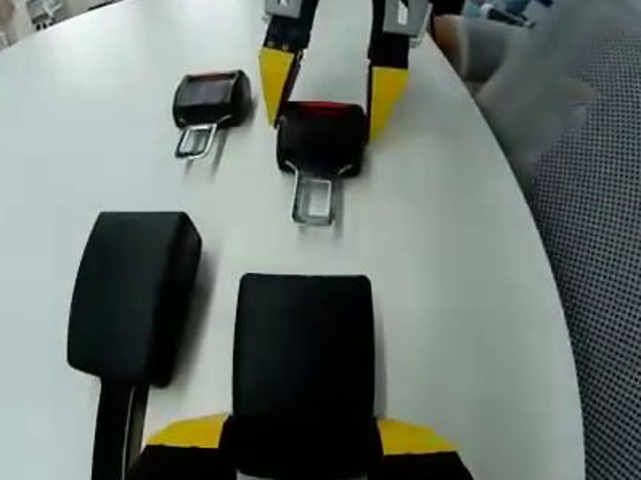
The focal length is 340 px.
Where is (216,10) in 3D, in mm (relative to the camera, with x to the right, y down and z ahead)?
(-141, -332, 388)

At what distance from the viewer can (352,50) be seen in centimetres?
30.6

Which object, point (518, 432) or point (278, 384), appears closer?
point (278, 384)

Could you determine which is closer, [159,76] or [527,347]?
[527,347]

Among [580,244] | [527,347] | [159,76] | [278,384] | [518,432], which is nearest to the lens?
[278,384]

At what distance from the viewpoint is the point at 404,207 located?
0.623ft

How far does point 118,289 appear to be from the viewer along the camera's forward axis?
0.120 meters

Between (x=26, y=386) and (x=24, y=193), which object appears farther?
(x=24, y=193)

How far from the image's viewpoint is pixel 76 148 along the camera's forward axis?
213mm

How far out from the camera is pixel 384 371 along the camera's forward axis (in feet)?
0.456

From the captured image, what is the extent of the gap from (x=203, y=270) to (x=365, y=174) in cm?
11.0

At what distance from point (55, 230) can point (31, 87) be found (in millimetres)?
313

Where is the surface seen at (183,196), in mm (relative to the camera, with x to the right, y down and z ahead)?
(-80, -26, 187)

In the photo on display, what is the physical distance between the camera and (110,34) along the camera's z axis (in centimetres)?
36.6

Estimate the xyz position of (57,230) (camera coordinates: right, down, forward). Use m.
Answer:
(-0.168, -0.008, 0.169)

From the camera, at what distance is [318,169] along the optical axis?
0.186 m

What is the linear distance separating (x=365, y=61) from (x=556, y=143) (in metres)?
0.187

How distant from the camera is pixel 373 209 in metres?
0.188

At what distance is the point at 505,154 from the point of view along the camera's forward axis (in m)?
0.246

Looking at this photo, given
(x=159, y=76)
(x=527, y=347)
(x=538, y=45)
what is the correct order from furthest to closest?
(x=159, y=76)
(x=538, y=45)
(x=527, y=347)

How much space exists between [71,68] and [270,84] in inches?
13.21

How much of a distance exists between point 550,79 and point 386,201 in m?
0.175

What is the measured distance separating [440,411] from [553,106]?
0.226m
